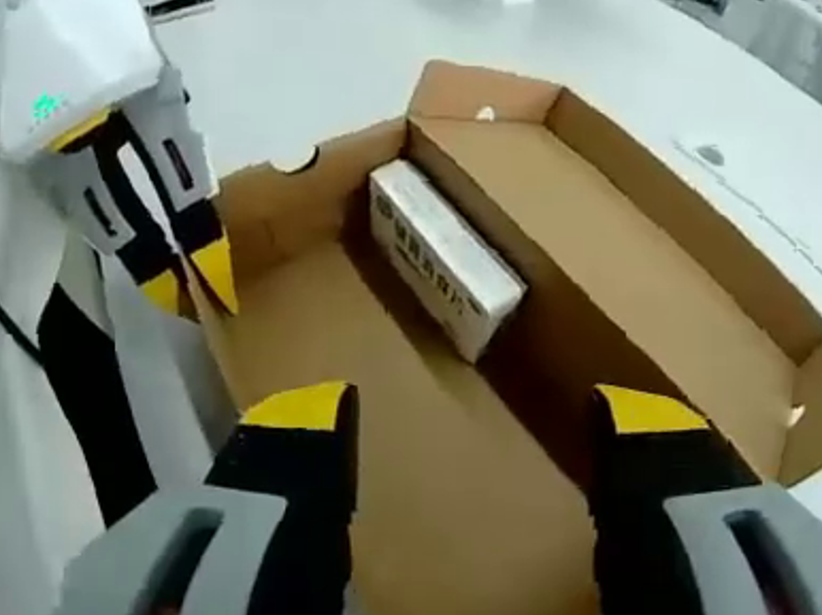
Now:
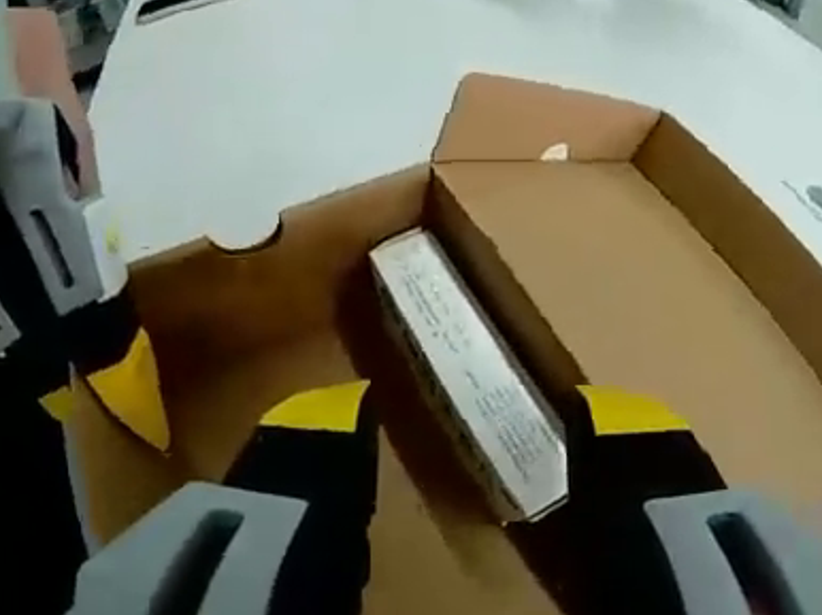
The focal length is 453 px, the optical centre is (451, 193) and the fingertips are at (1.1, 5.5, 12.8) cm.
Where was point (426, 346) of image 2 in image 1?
[417, 225]
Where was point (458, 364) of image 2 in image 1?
[439, 236]
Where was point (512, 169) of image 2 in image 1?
[460, 123]
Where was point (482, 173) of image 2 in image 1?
[441, 124]
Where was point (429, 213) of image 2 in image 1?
[406, 149]
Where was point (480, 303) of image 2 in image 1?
[449, 202]
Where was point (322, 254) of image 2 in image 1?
[340, 175]
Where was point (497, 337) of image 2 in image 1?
[463, 222]
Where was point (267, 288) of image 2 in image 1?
[301, 197]
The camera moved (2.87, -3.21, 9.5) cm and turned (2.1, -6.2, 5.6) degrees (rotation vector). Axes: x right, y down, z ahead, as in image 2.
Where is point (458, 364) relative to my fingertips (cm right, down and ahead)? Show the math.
In image 1: (439, 236)
Lens distortion: too large to triangulate
Estimated depth ≈ 14.5 cm
Right of the camera ≈ 0.3 cm
Down from the camera ≈ 5.8 cm
From the fingertips = (right, down, depth) − fingertips = (0.3, 5.8, 14.5) − (1.1, 5.5, 12.8) = (-0.8, 0.3, 1.7) cm
Between the fingers? no
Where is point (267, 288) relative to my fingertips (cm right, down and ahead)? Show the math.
In image 1: (301, 197)
Lens distortion: too large to triangulate
Estimated depth ≈ 17.0 cm
Right of the camera ≈ -7.5 cm
Down from the camera ≈ 3.9 cm
From the fingertips = (right, down, depth) − fingertips = (-7.5, 3.9, 17.0) − (1.1, 5.5, 12.8) = (-8.6, -1.6, 4.2) cm
Between the fingers? no
